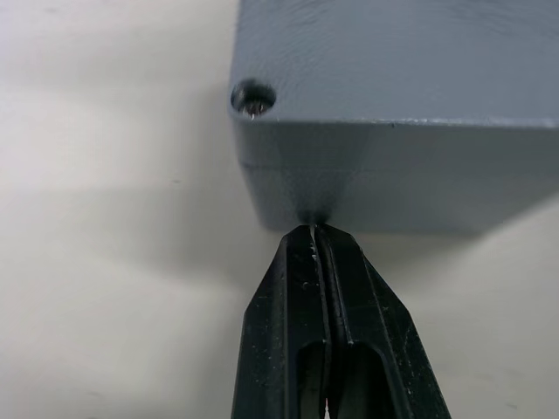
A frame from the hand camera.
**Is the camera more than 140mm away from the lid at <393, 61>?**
no

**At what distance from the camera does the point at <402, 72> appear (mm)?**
roughly 60mm

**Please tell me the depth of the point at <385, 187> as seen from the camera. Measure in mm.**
roughly 74mm

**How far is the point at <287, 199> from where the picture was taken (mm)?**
roughly 82mm

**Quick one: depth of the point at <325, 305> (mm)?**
roughly 63mm

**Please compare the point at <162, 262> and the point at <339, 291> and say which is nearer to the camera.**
the point at <339, 291>

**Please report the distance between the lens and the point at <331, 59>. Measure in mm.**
roughly 61mm

